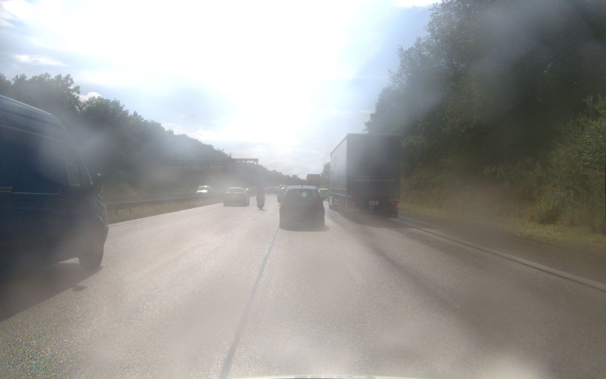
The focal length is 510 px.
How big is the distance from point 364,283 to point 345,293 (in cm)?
80

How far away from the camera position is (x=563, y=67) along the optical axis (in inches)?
1124

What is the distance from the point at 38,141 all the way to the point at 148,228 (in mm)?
11293

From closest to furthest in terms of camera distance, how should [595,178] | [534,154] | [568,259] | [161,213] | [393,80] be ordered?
1. [568,259]
2. [595,178]
3. [161,213]
4. [534,154]
5. [393,80]

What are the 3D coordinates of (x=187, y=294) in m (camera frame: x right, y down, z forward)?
(-1.75, 1.49, 7.39)

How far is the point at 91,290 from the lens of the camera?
7.67 metres

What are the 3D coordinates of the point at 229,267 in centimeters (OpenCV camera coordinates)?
(-151, 149, 983)

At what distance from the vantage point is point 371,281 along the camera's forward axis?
27.7ft

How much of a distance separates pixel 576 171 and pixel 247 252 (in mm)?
15234

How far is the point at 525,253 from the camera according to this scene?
12.5m

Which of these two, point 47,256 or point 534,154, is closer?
point 47,256

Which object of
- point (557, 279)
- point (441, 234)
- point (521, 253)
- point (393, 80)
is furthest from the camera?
point (393, 80)

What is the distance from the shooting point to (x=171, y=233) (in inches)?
664

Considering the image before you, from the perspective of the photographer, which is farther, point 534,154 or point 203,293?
point 534,154

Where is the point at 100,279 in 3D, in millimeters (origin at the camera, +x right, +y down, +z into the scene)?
(-3437, 1475, 8434)

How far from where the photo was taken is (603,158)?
1930cm

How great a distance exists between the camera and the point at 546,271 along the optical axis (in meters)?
9.68

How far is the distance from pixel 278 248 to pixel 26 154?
281 inches

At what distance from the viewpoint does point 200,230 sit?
18565 mm

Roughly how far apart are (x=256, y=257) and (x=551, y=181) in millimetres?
18429

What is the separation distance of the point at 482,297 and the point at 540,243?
8.93 m

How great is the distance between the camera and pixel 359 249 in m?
12.9

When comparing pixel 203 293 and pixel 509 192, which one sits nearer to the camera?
pixel 203 293
